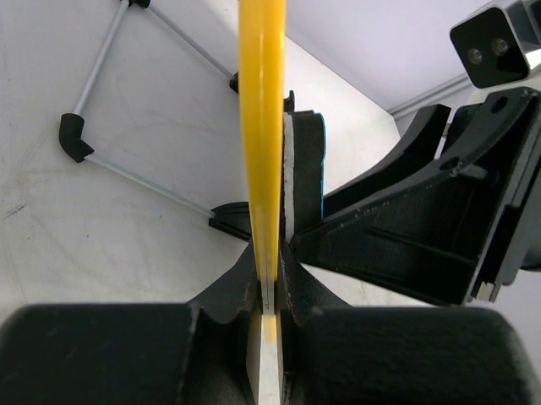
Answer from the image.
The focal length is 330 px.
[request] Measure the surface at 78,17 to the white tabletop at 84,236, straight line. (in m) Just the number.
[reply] 0.14
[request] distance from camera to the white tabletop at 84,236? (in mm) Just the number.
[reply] 168
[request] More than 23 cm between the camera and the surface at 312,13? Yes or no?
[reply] Yes.
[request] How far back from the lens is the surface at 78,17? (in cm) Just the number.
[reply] 21
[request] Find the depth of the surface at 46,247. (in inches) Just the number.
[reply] 6
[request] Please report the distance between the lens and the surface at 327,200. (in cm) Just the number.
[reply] 19
